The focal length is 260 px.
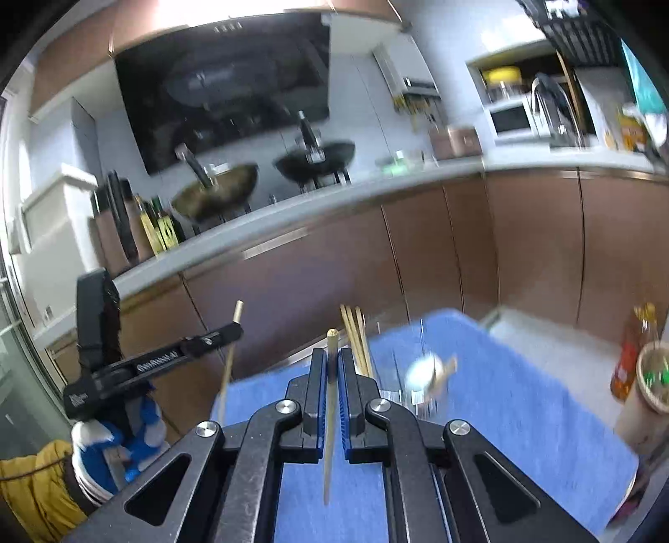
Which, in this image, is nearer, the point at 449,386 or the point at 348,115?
the point at 449,386

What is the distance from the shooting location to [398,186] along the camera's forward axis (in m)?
0.695

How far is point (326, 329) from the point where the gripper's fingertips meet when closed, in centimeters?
58.3

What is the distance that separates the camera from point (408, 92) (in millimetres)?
1106

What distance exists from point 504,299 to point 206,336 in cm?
128.6

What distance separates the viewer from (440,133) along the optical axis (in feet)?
3.843

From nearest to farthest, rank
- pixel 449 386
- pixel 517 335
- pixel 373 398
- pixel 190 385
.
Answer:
1. pixel 373 398
2. pixel 449 386
3. pixel 190 385
4. pixel 517 335

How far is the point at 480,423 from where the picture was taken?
28.3 centimetres

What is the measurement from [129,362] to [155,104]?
3.320 feet

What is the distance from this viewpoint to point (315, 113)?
1.026m

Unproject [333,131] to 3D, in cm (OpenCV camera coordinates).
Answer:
(1.6, -82.1, 114.4)

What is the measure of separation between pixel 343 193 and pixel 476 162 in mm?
664

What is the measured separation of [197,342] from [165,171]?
3.545 feet

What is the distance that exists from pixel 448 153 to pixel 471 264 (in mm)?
732

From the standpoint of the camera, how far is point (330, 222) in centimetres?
64.6

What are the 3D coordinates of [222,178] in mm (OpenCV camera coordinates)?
(-312, -324, 643)

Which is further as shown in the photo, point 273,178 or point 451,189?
point 273,178

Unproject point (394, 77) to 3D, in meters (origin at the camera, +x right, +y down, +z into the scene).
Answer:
(0.376, -1.256, 1.089)

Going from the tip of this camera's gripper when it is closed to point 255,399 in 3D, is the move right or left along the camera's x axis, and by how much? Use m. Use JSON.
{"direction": "left", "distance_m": 0.158}

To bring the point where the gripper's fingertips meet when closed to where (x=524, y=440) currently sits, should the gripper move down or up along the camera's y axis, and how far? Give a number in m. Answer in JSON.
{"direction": "down", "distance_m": 0.162}

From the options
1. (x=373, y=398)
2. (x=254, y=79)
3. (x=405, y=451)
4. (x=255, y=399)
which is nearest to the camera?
(x=405, y=451)

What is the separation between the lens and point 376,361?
0.498m

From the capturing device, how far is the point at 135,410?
0.455ft

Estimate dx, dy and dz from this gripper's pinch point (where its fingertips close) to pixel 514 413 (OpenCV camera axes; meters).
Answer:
(0.263, 0.141, 0.137)

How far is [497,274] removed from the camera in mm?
1038

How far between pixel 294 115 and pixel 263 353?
3.420 ft

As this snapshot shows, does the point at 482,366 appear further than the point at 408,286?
No
